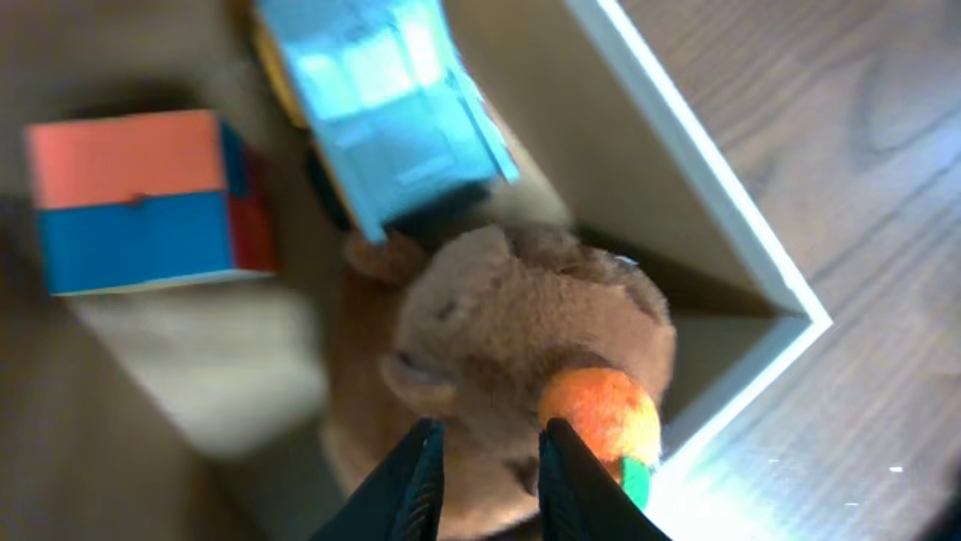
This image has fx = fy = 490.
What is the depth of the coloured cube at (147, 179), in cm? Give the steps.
Physical size ≈ 5.0 cm
Edge pixels: (141, 115), (159, 287)
Apparent size = √((159 - 141)² + (287 - 115)²) = 173 px
Distance from the camera = focal length × physical size / apparent size = 490 × 5.0 / 173 = 14.2 cm
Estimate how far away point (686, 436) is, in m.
0.120
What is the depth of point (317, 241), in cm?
20.0
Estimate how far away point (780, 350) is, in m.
0.123
